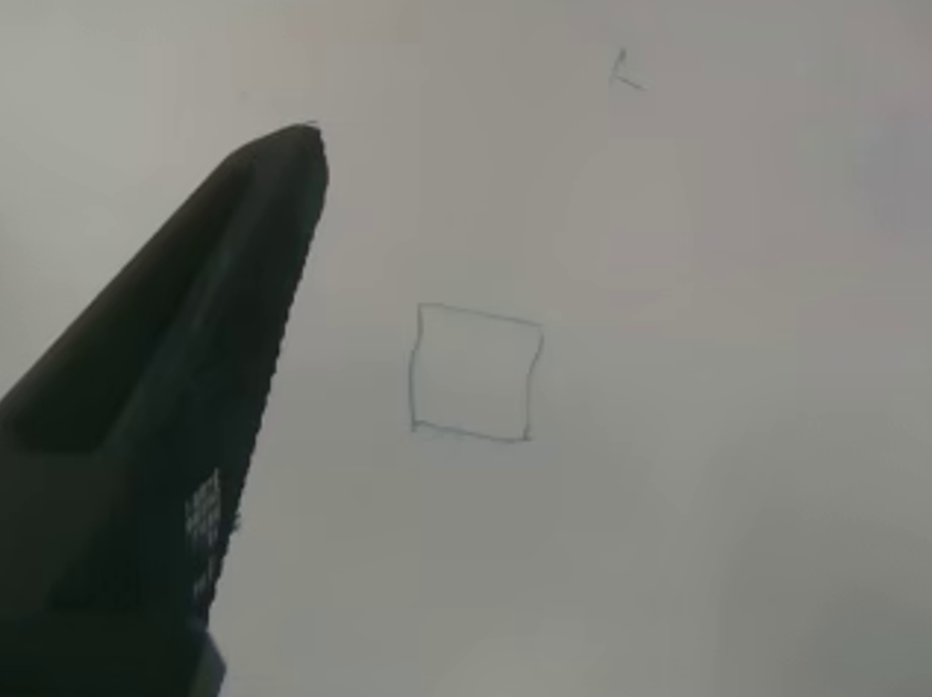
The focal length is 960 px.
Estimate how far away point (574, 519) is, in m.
0.373
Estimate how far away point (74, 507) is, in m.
0.076
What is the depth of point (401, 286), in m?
0.381
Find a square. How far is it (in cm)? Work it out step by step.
Location: (474, 348)
Opposite edges: (413, 364), (532, 382)
Apparent size = sqrt((532 - 413)^2 + (382 - 364)^2) = 120 px
Actual size ≈ 4.8 cm
Distance = focal length * actual size / apparent size = 960 * 4.8 / 120 = 38.4 cm
